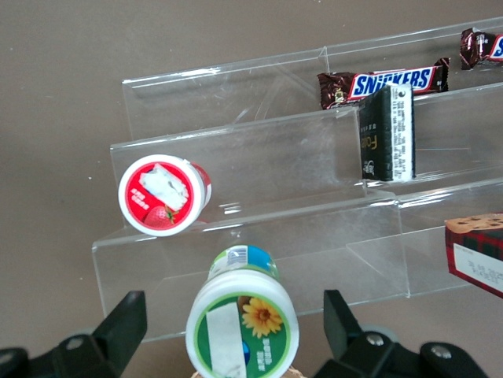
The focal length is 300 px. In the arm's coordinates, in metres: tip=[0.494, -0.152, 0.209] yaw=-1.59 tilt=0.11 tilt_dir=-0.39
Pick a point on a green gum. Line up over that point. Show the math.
Green gum: pixel (242, 323)
Where the gripper would land: (236, 293)
Offset right in the image ≈ 0.003 m
Offset up in the image ≈ -0.008 m
Image right, in the arm's axes = (cos(yaw), sin(yaw)) = (cos(-1.59), sin(-1.59)) = (-0.019, -1.000)
Image up, in the arm's axes = (-sin(yaw), cos(yaw)) = (1.000, -0.019)
Move = offset right × image right + offset up × image up = 0.003 × (-0.019, -1.000) + (-0.008) × (1.000, -0.019) = (-0.008, -0.003) m
Target = tip + move = (0.494, -0.152) + (-0.008, -0.003) = (0.486, -0.155) m
Length of the move = √((-0.008)² + (-0.003)²) = 0.009 m
Already lined up (within 0.02 m)? 0.009 < 0.02, so yes
